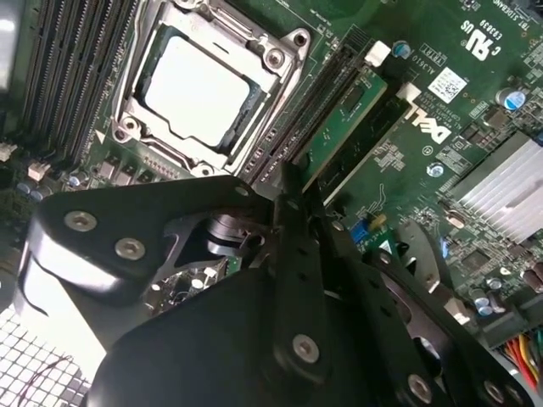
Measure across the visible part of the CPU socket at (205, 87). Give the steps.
Physical size ~ 7.1 cm
Edge pixels: (139, 64), (278, 112)
Apparent size = sqrt((278 - 139)**2 + (112 - 64)**2) = 147 px
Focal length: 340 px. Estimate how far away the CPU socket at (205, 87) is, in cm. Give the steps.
Distance from the camera = focal length * physical size / apparent size = 340 * 7.1 / 147 = 16.4 cm
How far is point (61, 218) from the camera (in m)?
0.072
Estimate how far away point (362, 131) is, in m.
0.161
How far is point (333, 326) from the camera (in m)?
0.083
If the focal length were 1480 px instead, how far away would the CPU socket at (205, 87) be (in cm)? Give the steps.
Distance from the camera = focal length * physical size / apparent size = 1480 * 7.1 / 147 = 71.5 cm
